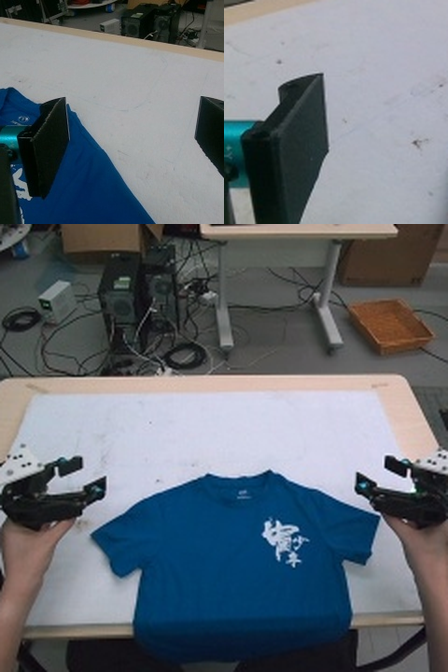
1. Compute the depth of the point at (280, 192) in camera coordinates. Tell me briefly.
That's 80mm.
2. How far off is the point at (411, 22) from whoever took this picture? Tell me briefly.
Around 394mm.
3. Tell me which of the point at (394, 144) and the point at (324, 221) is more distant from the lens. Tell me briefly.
The point at (394, 144), it's more distant.
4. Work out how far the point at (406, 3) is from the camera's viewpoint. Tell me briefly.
It's 428mm away.
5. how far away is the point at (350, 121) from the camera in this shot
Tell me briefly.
It's about 277mm away.
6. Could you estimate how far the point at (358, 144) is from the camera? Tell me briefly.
Somewhere near 259mm.
